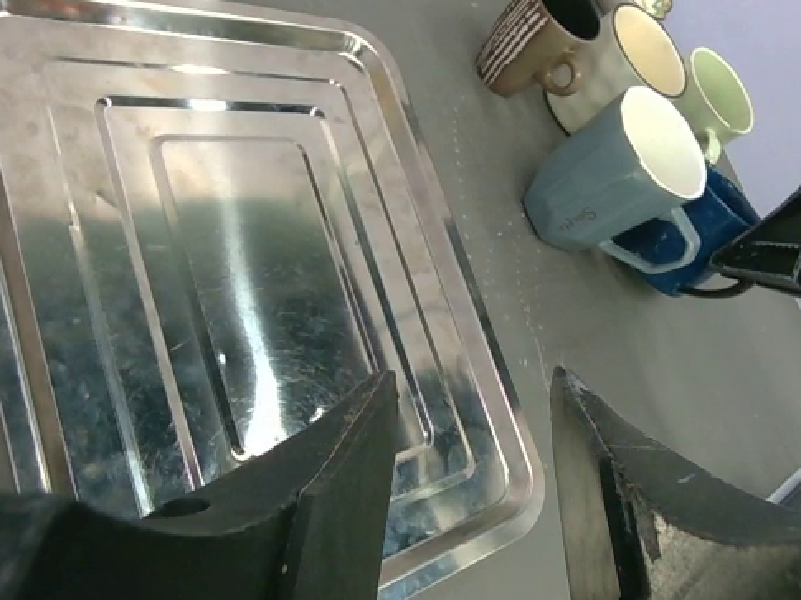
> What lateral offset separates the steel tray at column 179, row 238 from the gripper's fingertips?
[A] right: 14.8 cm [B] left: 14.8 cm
[B] left: 14.8 cm
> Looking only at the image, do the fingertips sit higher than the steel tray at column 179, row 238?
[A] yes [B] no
[B] no
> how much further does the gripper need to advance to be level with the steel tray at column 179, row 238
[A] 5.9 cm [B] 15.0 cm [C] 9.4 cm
[B] 15.0 cm
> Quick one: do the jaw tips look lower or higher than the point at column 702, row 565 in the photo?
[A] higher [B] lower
[A] higher
